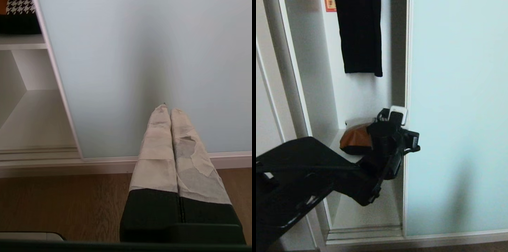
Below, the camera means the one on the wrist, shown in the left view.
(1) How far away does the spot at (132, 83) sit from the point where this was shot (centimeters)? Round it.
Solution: 68 centimeters.
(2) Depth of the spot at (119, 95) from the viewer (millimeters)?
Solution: 716 millimeters.
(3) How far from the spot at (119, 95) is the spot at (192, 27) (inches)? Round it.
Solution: 11 inches.
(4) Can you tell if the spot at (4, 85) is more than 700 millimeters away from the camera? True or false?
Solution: True.
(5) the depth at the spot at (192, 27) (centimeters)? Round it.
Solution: 57 centimeters.
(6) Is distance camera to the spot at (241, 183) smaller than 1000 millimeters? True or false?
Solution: True.
